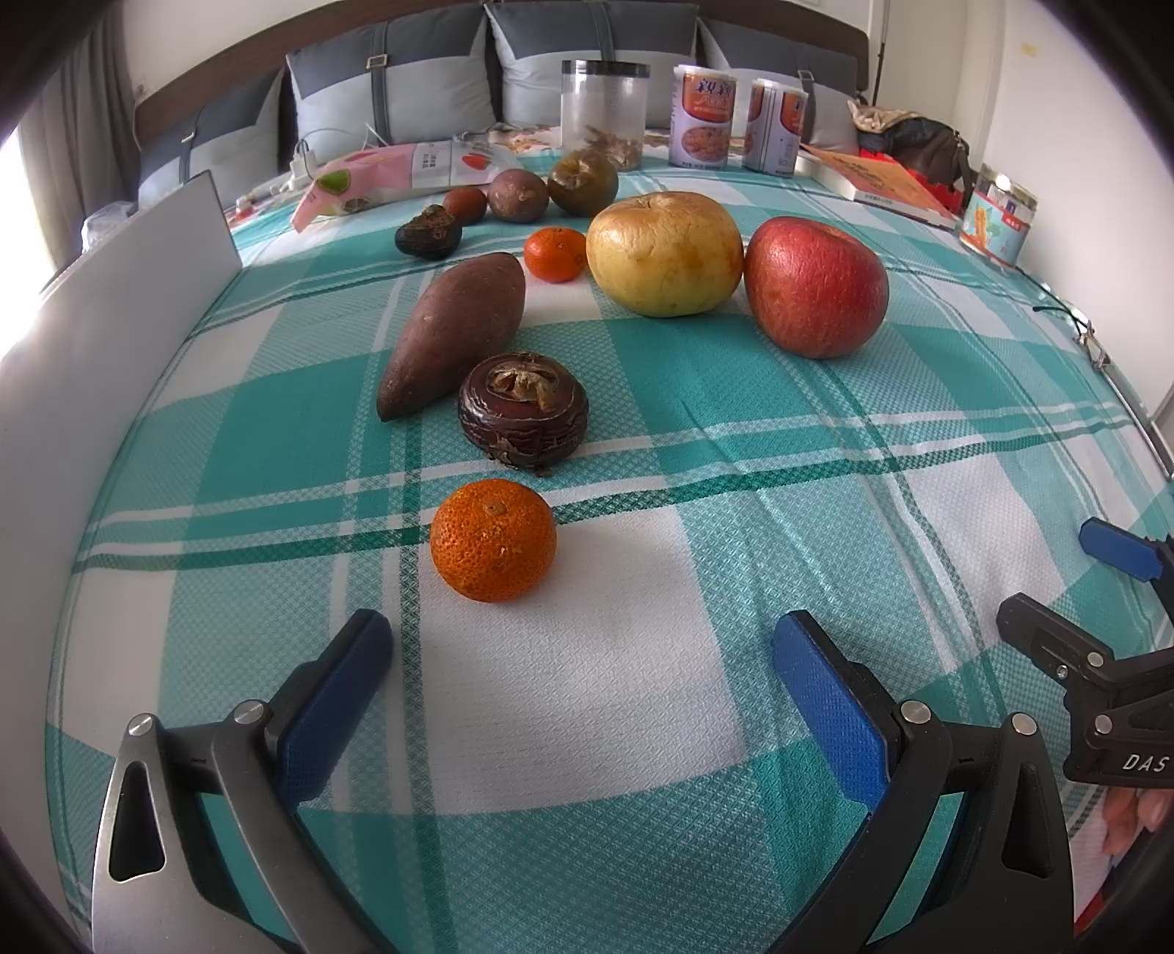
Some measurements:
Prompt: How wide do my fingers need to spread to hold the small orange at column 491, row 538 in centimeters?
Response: 3.1 centimeters

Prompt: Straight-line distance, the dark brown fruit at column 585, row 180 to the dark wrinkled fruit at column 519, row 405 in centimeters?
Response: 20.9 centimeters

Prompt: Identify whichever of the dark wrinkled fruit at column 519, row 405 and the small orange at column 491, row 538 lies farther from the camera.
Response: The dark wrinkled fruit

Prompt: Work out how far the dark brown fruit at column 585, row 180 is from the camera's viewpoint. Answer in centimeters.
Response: 24.6 centimeters

